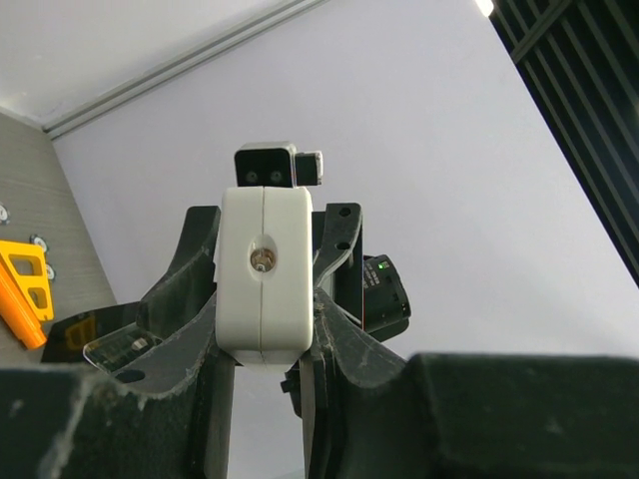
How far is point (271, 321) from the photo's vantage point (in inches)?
3.32

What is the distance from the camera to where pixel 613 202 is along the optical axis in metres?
2.628

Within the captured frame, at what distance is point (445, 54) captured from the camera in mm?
895

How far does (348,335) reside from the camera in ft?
0.320

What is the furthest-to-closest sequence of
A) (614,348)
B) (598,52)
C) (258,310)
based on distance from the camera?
(598,52), (614,348), (258,310)

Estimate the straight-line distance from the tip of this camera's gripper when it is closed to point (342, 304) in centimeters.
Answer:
12.8

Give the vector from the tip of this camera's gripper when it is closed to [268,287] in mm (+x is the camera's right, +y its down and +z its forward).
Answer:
(6, -9, -63)

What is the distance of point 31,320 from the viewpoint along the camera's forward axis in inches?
21.20

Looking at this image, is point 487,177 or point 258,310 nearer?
point 258,310

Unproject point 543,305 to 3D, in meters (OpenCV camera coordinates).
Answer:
(0.425, 0.127, 0.858)

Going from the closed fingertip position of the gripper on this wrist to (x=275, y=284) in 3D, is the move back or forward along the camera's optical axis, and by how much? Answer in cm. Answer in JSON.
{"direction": "back", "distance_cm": 6.2}

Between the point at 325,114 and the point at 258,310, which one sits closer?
the point at 258,310

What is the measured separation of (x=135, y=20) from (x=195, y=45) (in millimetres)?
158

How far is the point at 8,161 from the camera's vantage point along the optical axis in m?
0.684

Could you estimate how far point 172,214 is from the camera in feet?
2.892

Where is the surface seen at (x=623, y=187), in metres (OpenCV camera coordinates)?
(1.676, -0.290, 2.527)

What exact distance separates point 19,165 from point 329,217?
0.698 meters

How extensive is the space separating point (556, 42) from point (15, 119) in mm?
2682

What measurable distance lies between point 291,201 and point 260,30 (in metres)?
0.923

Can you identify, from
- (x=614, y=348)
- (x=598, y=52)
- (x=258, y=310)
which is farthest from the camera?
(x=598, y=52)

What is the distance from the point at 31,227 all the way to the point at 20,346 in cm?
22.4

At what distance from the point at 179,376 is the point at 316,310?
52mm

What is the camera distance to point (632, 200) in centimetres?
250.4

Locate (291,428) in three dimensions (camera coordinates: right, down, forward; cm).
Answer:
(-5.8, 37.7, 85.4)

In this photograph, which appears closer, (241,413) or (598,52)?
(241,413)

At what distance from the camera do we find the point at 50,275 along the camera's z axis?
25.91 inches

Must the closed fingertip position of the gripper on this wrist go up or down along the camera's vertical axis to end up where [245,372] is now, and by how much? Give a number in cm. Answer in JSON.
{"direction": "down", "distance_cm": 25.1}
